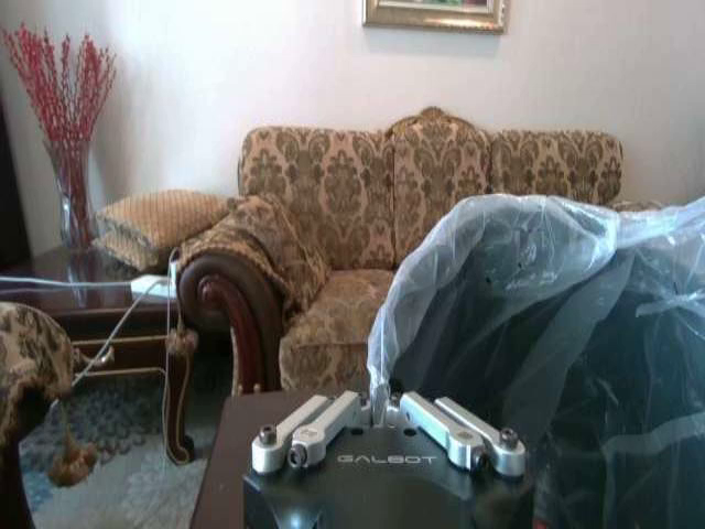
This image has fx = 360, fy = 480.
Is the surface at [248, 57] at a shallower depth than the surface at [53, 376]? (Y/N)

N

What depth does the camera see the surface at [494, 87] at?

2.18 metres

I need to know which of the surface at [529, 92] and the surface at [139, 230] is farther from the camera.

The surface at [529, 92]

Report the depth value at the surface at [423, 29].

2.07 metres

Along the viewing direction, how far away is the surface at [29, 237]?

1.94 metres

